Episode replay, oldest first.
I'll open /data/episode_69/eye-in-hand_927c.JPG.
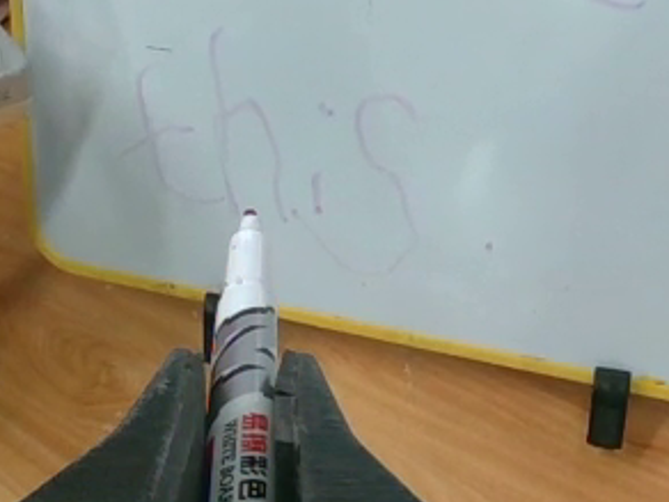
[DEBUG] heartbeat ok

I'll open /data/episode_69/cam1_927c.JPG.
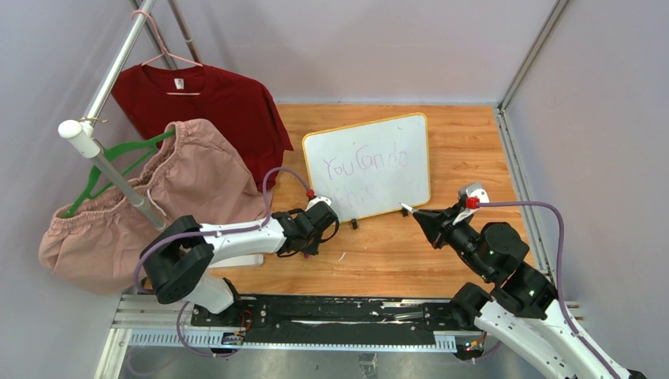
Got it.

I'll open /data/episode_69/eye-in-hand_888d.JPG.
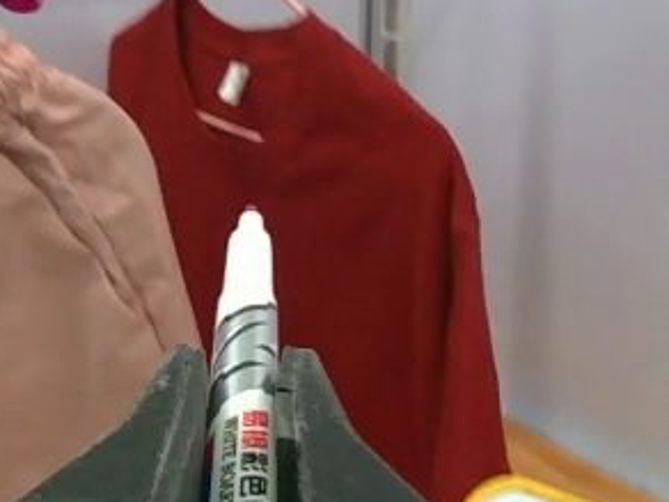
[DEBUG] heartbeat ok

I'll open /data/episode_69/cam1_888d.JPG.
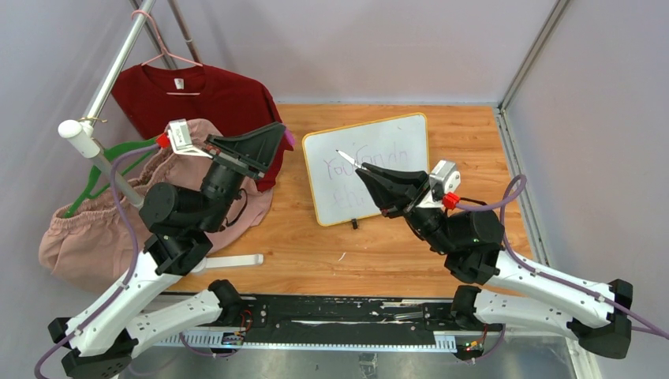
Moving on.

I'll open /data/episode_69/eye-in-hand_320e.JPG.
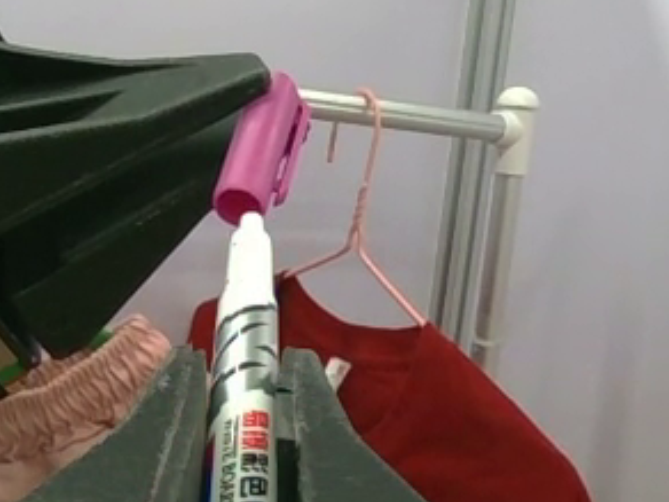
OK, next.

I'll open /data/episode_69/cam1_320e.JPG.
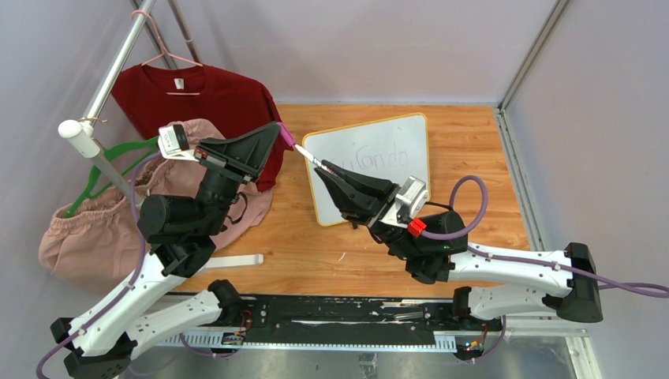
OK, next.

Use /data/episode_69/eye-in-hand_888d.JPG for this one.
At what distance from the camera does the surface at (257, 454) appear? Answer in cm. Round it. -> 12 centimeters
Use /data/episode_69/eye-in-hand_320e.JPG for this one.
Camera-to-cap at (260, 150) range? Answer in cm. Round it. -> 20 centimeters
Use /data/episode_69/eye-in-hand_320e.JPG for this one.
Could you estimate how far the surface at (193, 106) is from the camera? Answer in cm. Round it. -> 21 centimeters
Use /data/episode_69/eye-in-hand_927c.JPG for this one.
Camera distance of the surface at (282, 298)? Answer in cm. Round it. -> 41 centimeters
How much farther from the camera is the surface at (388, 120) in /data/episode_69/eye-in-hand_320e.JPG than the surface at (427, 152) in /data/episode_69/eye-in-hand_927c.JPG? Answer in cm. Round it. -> 28 centimeters
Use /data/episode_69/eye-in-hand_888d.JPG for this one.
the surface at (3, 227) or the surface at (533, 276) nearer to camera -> The surface at (3, 227)
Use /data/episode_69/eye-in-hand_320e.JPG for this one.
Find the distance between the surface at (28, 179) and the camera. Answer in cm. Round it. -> 20 centimeters
